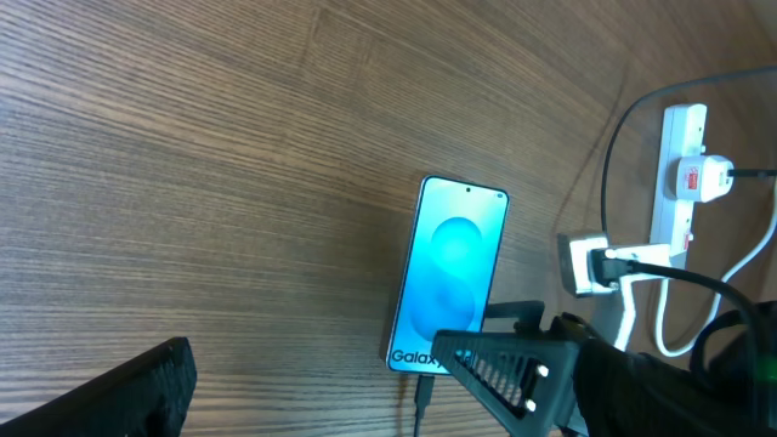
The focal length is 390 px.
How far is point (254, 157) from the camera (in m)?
0.22
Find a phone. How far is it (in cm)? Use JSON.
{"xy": [463, 208], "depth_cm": 29.5}
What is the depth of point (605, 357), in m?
0.08
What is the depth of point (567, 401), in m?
0.21
